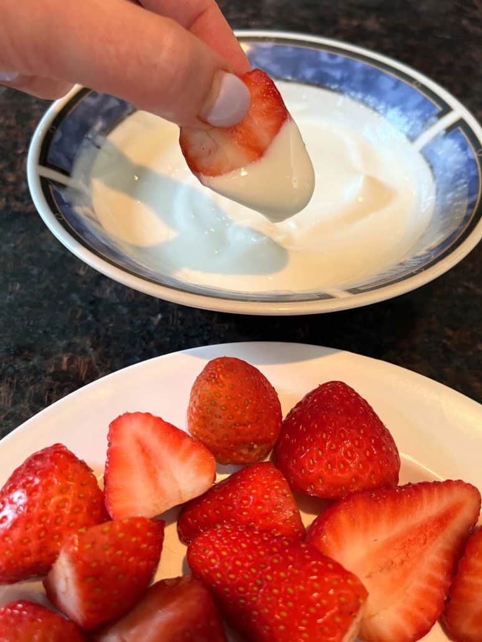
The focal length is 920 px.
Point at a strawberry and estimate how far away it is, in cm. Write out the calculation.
Pixel: (244, 504)
Opposite edges: (181, 513), (293, 497)
Apparent size = √((293 − 181)² + (513 − 497)²) = 113 px
Actual size ≈ 2.9 cm
Depth = focal length × actual size / apparent size = 920 × 2.9 / 113 = 23.6 cm
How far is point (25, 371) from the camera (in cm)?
28.3
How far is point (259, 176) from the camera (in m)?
0.270
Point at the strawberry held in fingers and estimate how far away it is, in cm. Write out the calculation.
Pixel: (255, 155)
Opposite edges: (241, 77), (296, 212)
Apparent size = √((296 − 241)² + (212 − 77)²) = 146 px
Actual size ≈ 4.3 cm
Depth = focal length × actual size / apparent size = 920 × 4.3 / 146 = 27.1 cm
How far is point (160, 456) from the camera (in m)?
0.239
